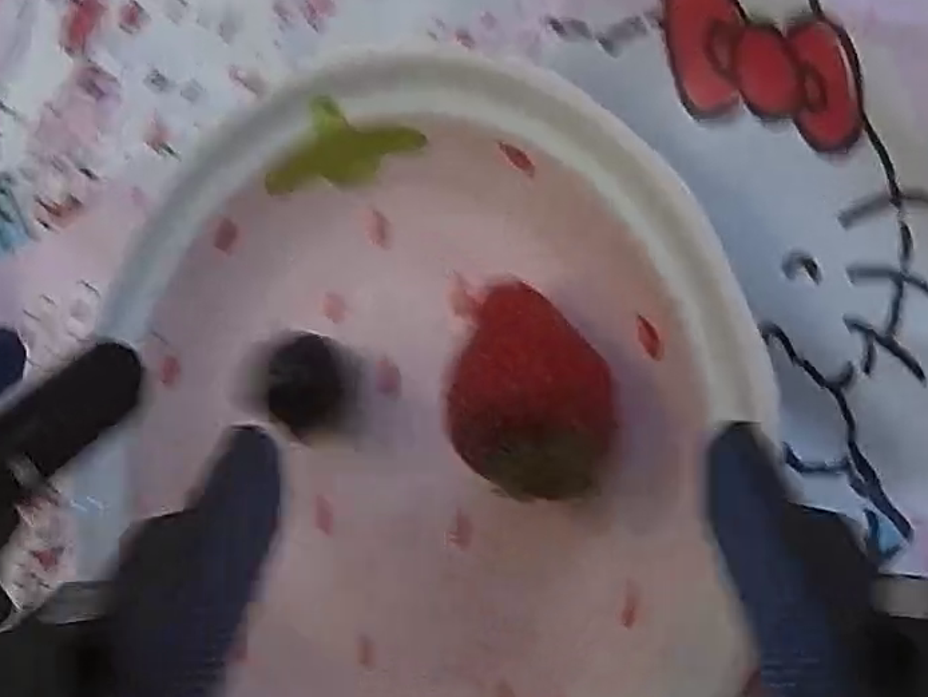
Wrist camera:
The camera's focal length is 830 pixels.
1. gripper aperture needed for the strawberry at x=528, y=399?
3.4 cm
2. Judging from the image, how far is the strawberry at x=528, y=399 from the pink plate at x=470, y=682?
7.5 cm
